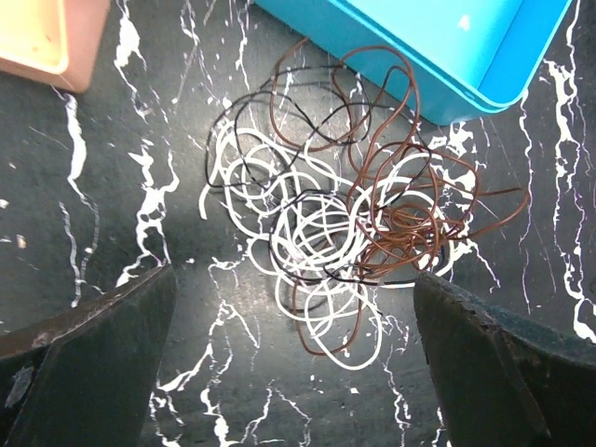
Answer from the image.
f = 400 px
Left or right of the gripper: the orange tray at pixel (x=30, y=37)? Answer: left
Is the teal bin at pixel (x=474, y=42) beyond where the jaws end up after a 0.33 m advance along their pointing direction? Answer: No
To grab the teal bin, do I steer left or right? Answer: right
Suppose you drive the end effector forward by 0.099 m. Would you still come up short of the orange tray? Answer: Yes
